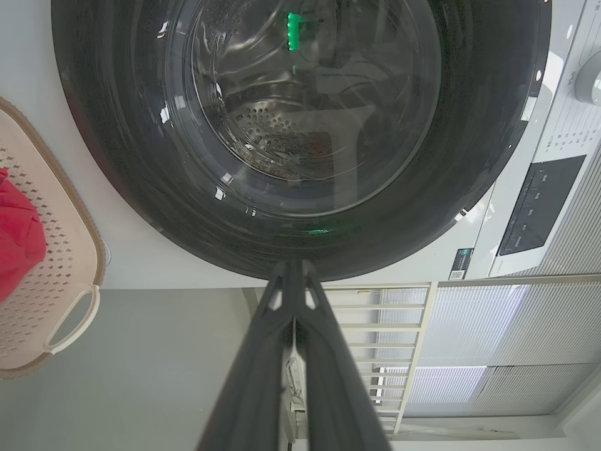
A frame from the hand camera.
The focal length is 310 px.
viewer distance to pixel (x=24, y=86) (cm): 35.5
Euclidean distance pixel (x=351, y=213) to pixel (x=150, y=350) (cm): 73.6
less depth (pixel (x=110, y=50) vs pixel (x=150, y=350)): pixel (x=110, y=50)
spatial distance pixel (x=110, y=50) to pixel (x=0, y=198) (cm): 23.8
